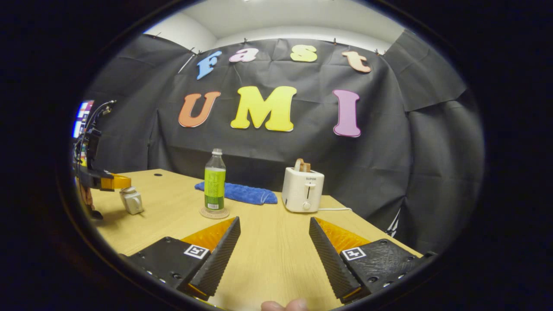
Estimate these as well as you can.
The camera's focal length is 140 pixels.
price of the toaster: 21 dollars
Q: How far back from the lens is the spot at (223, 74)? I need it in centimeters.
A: 76.3 centimetres
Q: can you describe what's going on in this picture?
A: a fisheye view looks over a light wooden table with a bottle, a blue cloth and a white toaster on it, with two gripper jaws in front. behind the table hangs a black curtain with colourful letters spelling 'fast umi'. part of some dark equipment shows at the left, and a couple of fingertips poke in at the bottom.
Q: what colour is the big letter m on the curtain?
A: yellow
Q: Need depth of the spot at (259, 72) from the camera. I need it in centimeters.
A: 72.3 centimetres
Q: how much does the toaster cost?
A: 21 dollars
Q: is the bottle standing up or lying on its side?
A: standing upright
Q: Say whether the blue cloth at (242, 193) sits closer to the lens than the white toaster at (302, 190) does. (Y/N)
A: N
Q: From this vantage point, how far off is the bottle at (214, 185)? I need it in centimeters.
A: 34.6 centimetres
